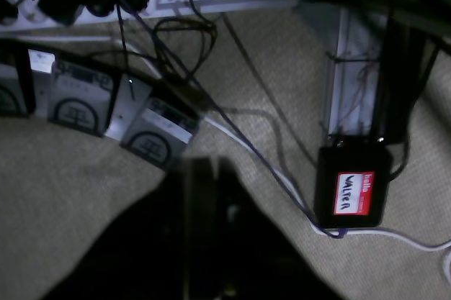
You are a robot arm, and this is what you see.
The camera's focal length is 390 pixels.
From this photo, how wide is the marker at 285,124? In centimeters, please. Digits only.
Can't see any marker
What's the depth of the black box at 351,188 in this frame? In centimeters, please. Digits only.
58.7
